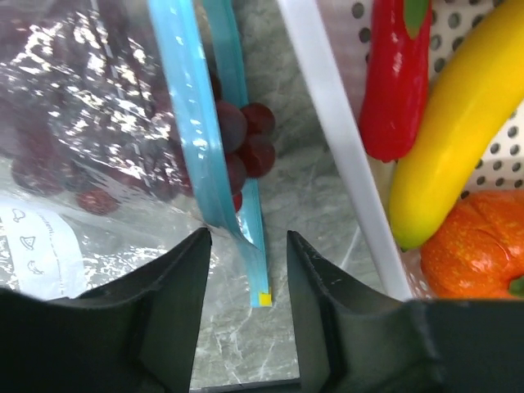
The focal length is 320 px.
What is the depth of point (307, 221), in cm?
21.4
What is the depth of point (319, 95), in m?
0.09
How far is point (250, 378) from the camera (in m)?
0.29
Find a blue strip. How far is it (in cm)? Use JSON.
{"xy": [173, 20], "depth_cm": 9.2}
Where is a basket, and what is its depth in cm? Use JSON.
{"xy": [337, 20], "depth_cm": 15.7}
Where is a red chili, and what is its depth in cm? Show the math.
Location: (394, 106)
Opposite edges: (386, 161), (403, 19)
Size in the image = sqrt((403 - 386)^2 + (161 - 19)^2) = 143 px
Physical size ≈ 6.4 cm
Depth = focal length * physical size / size in the image = 320 * 6.4 / 143 = 14.3 cm
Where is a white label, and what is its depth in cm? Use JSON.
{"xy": [46, 255], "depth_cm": 22.5}
